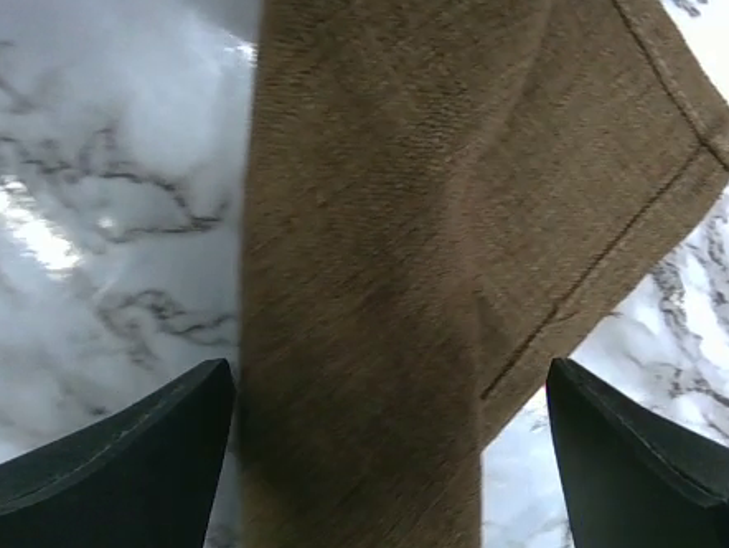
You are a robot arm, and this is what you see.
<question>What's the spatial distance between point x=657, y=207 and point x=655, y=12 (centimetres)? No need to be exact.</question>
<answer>roughly 5 cm</answer>
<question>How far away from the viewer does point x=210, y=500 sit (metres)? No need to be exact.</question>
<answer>Point x=210, y=500 sits about 0.13 m away.</answer>
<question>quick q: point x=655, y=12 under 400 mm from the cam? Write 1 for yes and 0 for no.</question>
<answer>1</answer>
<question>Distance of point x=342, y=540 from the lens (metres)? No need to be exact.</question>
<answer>That's 0.14 m.</answer>
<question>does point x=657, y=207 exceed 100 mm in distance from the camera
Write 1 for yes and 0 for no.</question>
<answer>1</answer>
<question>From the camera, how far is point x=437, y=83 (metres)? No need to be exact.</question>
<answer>It's about 0.13 m away.</answer>
